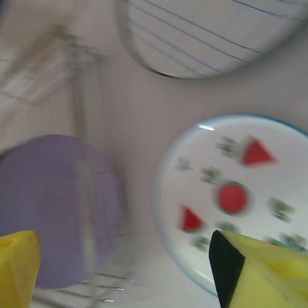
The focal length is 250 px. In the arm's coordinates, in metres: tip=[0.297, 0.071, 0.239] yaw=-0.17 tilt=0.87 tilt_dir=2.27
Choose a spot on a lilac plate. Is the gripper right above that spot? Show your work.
Lilac plate: pixel (47, 205)
Going straight down, the gripper lands at: (273, 195)
Error right in the picture ≈ -0.221 m
Error up in the picture ≈ -0.021 m
Picture right, in the arm's axes = (cos(yaw), sin(yaw)) = (cos(-0.17), sin(-0.17)) = (0.986, -0.169)
Picture up, in the arm's axes = (-sin(yaw), cos(yaw)) = (0.169, 0.986)
Move = error right · picture right + error up · picture up = -0.221 · (0.986, -0.169) + (-0.021) · (0.169, 0.986) = (-0.221, 0.017) m
Goal = tip + move = (0.297, 0.071) + (-0.221, 0.017) = (0.076, 0.088) m
Distance to move = √((-0.221)² + 0.017²) = 0.222 m
Lined up (within 0.02 m)? 0.222 ≥ 0.02, so no
